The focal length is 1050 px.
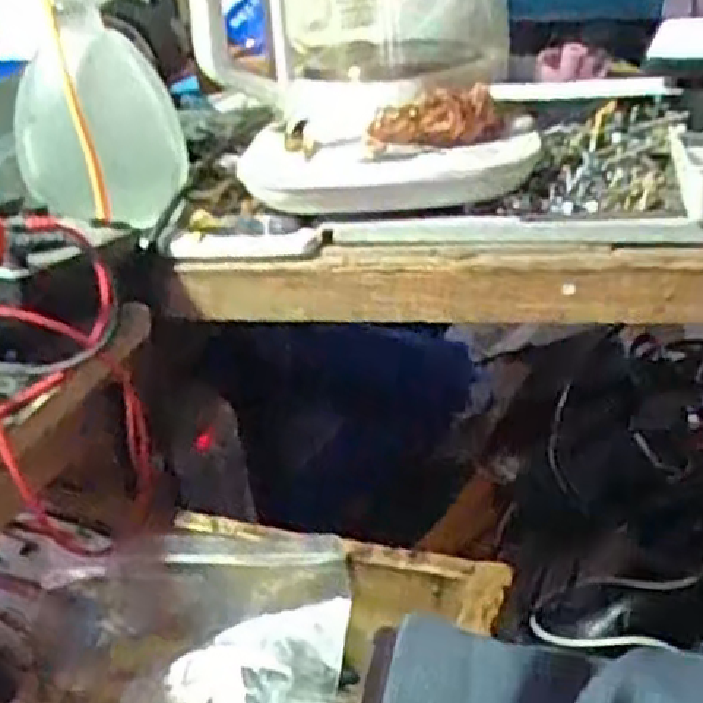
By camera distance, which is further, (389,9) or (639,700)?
(389,9)

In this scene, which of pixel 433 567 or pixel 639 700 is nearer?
pixel 639 700

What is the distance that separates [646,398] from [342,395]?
0.864ft

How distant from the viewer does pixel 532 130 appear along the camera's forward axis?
1.924 feet

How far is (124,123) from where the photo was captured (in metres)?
0.604

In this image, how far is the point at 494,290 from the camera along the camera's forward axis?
52.3cm

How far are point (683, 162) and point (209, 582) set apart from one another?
30.8 centimetres

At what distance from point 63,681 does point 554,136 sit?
38.6 cm

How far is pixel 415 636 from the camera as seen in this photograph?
350 millimetres

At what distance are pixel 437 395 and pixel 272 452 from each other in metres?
0.178

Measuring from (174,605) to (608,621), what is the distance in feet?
1.195

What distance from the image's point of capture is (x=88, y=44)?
0.578m

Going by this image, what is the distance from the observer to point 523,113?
58.9cm

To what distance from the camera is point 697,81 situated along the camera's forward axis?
58.5 centimetres

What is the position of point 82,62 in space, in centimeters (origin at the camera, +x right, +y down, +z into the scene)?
(-15.1, -16.2, 58.7)

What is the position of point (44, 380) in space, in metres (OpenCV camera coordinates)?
(-0.142, 0.013, 0.487)

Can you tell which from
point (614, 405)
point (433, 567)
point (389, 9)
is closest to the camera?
point (433, 567)

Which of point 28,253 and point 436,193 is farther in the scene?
point 436,193

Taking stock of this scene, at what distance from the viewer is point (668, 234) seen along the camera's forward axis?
51.0 cm

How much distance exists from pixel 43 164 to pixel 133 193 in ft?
0.205

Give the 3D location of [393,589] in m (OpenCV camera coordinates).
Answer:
(0.020, 0.110, 0.486)

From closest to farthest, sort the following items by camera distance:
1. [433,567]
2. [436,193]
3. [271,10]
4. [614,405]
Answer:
[433,567] < [436,193] < [271,10] < [614,405]

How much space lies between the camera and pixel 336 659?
18.60 inches
